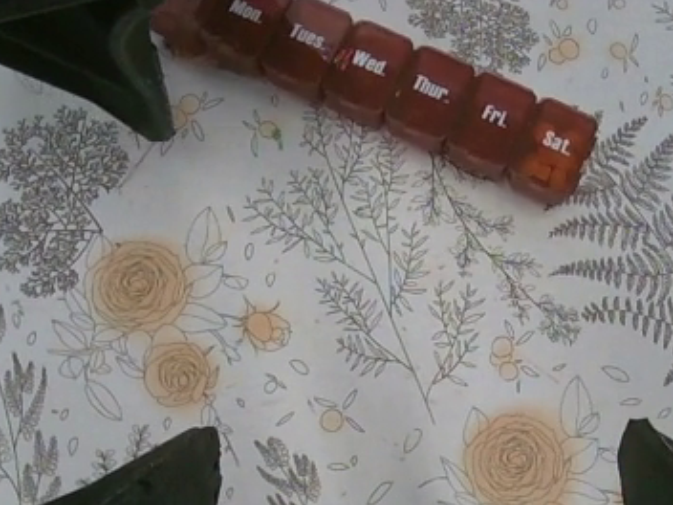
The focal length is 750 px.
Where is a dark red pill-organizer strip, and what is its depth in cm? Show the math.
Pixel: (360, 67)
Opposite edges: (356, 122), (393, 32)
Span in the image = sqrt((393 - 356)^2 + (122 - 32)^2) = 97 px
Actual span: about 4.1 cm
Depth = focal length * actual span / span in the image = 750 * 4.1 / 97 = 31.7 cm
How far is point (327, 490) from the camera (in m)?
0.30
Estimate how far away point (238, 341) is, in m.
0.31
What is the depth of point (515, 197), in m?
0.33
